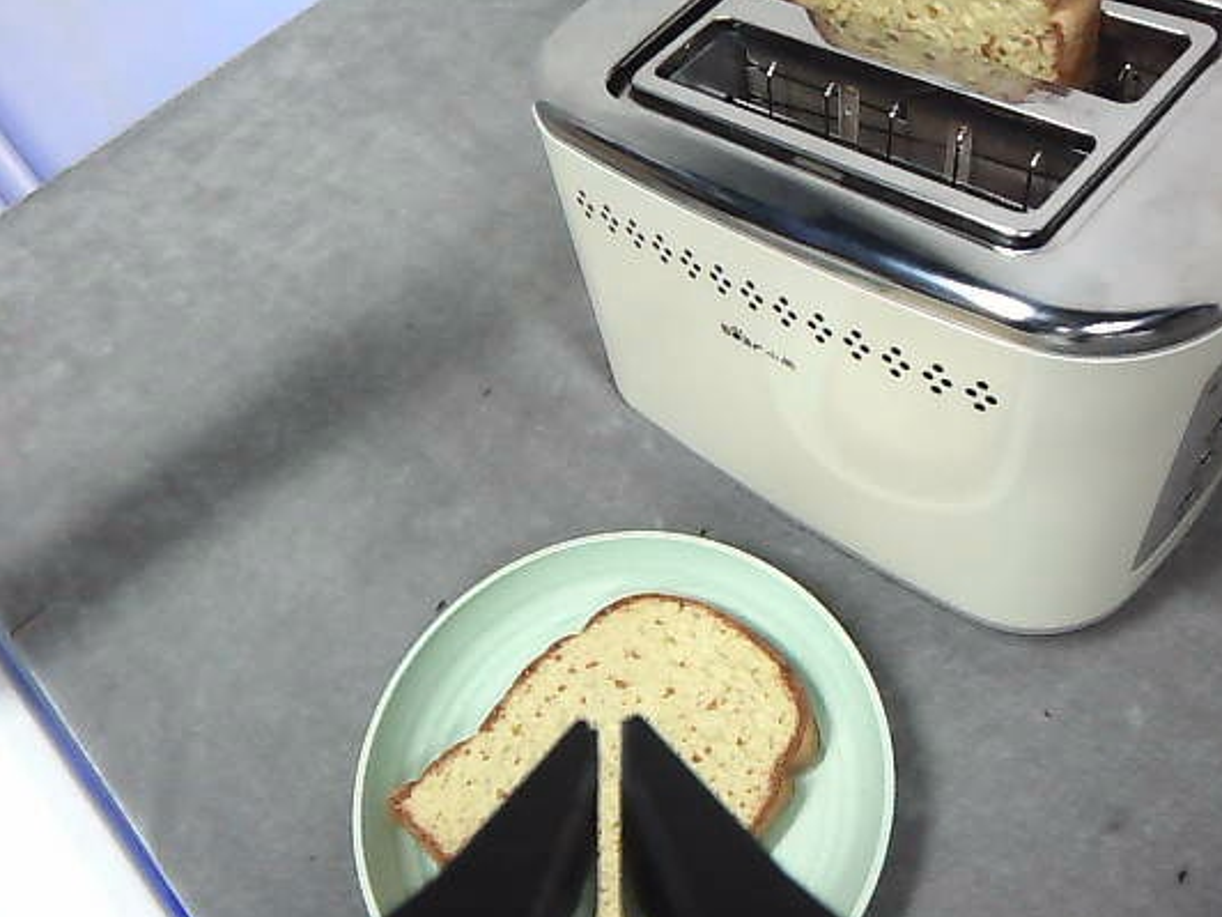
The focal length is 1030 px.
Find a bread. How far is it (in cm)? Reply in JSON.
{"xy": [1023, 10], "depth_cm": 31.7}
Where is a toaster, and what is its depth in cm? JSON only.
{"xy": [970, 309], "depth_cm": 27.3}
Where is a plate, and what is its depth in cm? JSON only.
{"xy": [832, 835], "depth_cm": 37.3}
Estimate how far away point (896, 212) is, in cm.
29.1
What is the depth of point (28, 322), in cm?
64.4
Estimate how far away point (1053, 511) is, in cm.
32.1
